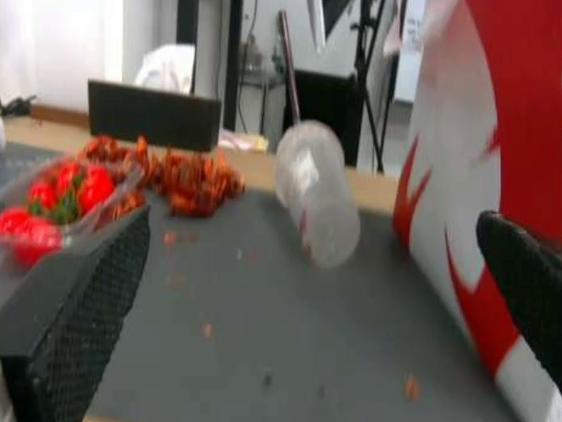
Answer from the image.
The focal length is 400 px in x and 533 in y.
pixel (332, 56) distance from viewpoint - 268.9 cm
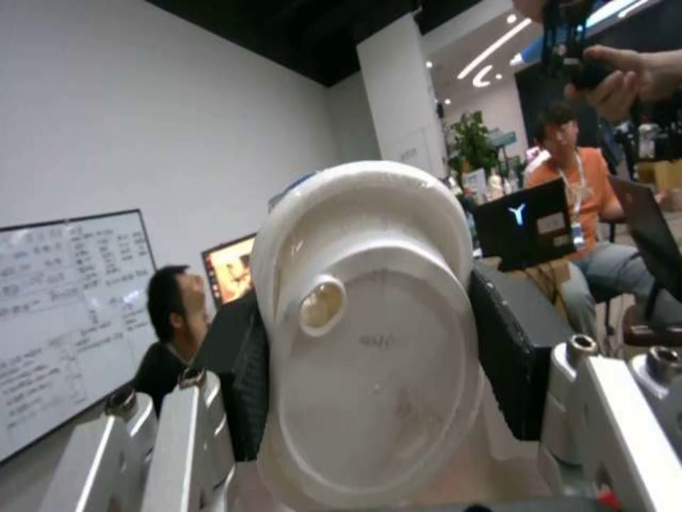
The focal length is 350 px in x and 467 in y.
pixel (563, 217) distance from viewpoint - 133.3 cm
